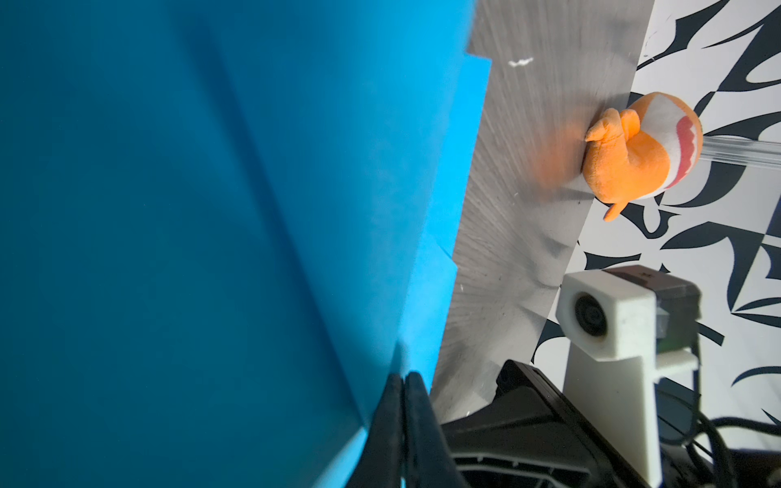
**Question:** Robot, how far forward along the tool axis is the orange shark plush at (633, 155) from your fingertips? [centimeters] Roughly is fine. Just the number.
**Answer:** 23

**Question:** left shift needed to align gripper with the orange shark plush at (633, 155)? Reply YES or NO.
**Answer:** NO

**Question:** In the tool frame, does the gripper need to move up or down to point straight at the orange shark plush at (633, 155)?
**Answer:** up

